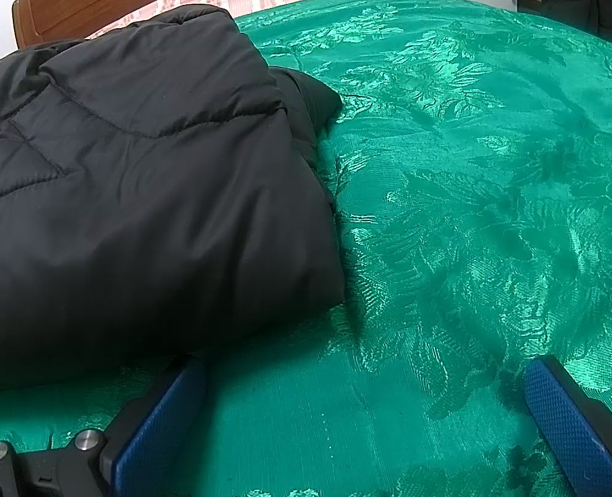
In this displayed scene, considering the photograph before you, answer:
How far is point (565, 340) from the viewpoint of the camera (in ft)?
0.29

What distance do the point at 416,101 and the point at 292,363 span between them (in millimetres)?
173

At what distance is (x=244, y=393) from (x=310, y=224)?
54mm

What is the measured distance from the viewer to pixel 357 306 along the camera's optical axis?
116mm

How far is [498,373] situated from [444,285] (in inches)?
1.30

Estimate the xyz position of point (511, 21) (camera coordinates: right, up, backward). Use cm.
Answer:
(19.8, 23.1, -28.6)

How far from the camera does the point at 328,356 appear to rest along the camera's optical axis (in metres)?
0.11

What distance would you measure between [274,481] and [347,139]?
6.14 inches

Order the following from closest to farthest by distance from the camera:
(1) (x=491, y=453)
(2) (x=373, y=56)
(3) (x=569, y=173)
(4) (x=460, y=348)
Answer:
(1) (x=491, y=453) → (4) (x=460, y=348) → (3) (x=569, y=173) → (2) (x=373, y=56)

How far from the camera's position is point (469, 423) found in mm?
85

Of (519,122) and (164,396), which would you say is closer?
(164,396)

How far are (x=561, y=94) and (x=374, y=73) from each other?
0.445 ft

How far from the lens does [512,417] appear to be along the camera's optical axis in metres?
0.08

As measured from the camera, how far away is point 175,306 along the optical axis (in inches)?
3.85

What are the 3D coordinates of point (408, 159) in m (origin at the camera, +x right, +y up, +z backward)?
(0.045, 0.039, -0.158)

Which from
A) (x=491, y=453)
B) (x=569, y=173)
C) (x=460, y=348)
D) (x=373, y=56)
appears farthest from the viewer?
(x=373, y=56)

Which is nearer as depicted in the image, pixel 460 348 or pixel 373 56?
pixel 460 348

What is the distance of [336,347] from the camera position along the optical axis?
11.0 cm

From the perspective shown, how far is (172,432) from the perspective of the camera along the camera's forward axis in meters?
0.08

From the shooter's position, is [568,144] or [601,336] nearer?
[601,336]

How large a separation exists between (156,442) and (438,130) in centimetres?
17.8

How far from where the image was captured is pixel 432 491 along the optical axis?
0.245ft

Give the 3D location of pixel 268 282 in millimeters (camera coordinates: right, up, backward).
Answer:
(-10, -9, -104)
